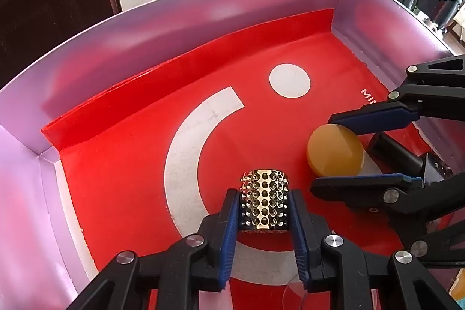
the gold studded cylinder at column 263, row 190 measured width - 2.2cm.
measured depth of the gold studded cylinder at column 263, row 190 - 10.8cm.
